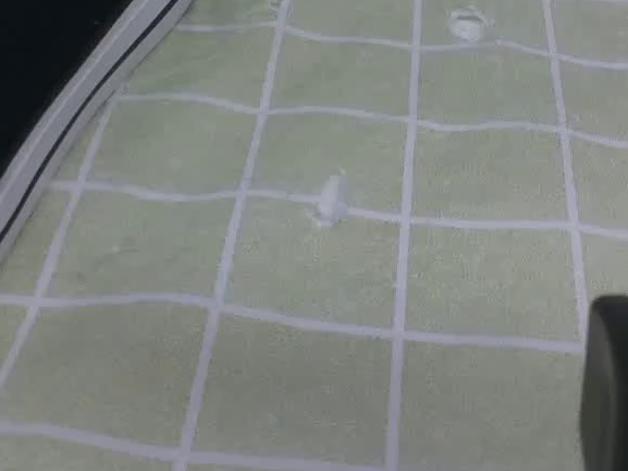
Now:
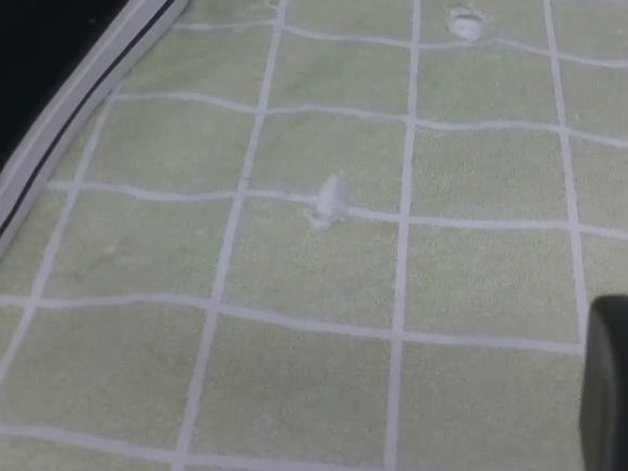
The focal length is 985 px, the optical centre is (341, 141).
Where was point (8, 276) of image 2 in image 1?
[11, 275]
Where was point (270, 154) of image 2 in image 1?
[272, 154]
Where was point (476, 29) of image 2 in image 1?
[477, 31]
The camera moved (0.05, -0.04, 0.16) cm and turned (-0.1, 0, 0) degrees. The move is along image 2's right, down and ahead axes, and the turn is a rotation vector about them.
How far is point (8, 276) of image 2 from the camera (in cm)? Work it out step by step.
Same point in image 1: (11, 275)
Lens distortion: small
With the camera's turn undone = (11, 275) rotated by (0.1, 0, 0) degrees = (11, 273)
Shift in x = 11 - 8 = 3 px, too small to triangulate
Depth by eye ≈ 26.5 cm
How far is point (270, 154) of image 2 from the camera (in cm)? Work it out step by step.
Same point in image 1: (272, 154)
Lens distortion: small
With the camera's turn undone = (272, 154) rotated by (0.1, 0, 0) degrees = (272, 152)
Shift in x = 272 - 270 = 2 px, too small to triangulate
Depth by eye ≈ 30.2 cm
